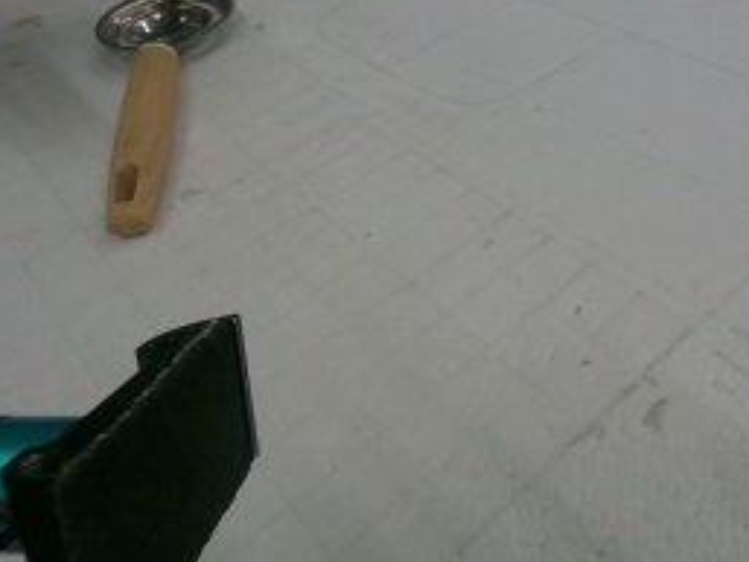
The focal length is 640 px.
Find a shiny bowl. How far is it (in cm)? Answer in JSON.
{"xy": [170, 16], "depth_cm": 34.9}
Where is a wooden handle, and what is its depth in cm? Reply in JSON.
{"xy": [153, 88], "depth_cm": 28.2}
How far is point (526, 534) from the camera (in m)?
0.154
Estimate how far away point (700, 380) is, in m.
0.178
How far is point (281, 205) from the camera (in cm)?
24.6
